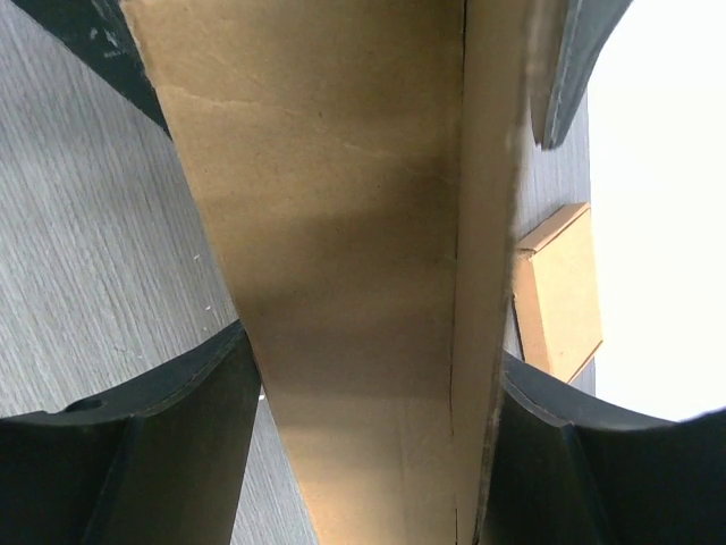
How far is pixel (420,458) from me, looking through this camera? 142 millimetres
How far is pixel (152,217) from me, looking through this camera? 264 millimetres
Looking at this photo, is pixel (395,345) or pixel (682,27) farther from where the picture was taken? Pixel (682,27)
